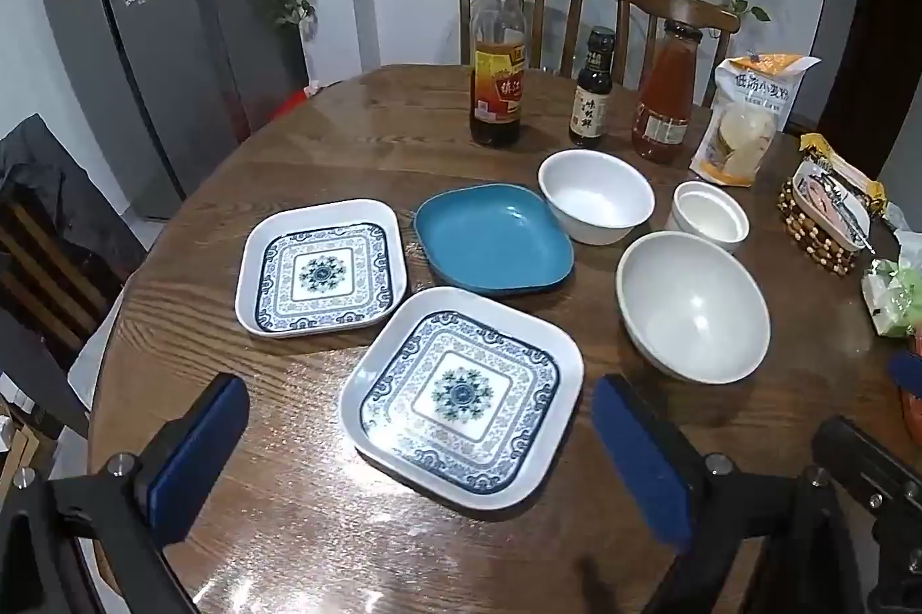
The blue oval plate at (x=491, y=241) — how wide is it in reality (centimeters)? 13 centimeters
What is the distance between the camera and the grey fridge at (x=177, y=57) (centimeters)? 97 centimeters
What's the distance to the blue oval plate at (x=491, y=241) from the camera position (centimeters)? 38 centimeters
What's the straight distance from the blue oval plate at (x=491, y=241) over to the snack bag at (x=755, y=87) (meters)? 0.39 meters
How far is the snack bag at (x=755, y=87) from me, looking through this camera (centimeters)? 35 centimeters
